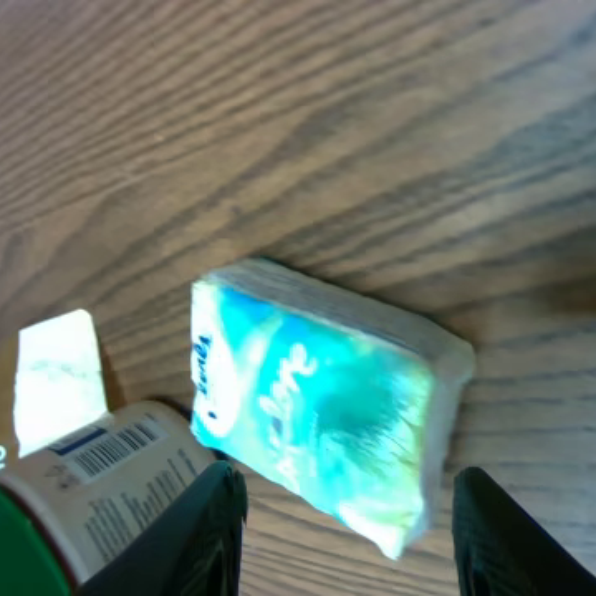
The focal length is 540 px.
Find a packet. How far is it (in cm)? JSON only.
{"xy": [330, 373], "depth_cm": 11.8}
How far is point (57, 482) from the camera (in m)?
0.161
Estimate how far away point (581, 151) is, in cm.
10.3
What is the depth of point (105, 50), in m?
0.170
